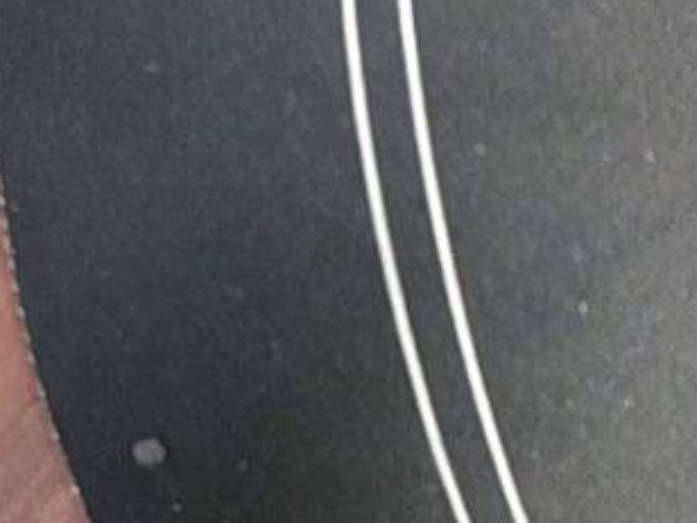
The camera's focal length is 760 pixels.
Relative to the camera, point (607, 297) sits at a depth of 85 mm.
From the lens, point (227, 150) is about 87 mm away.
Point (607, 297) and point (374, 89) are 36 mm apart.
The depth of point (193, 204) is 87 mm.
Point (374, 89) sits 85 mm from the camera.
